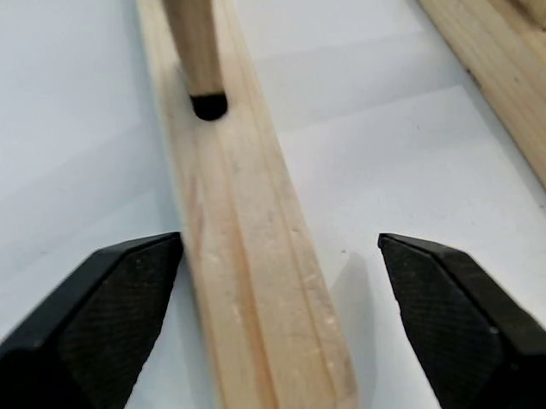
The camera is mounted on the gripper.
What's the distance to the leg at [247, 255] from the camera position? Report lengths in inches. Number only.
3.2
What's the distance to the spot at pixel [242, 164] from the camera position? Report lengths in inches. Number only.
3.6
Depth to the spot at pixel [140, 130], please. Report lengths in inches. Number only.
4.6
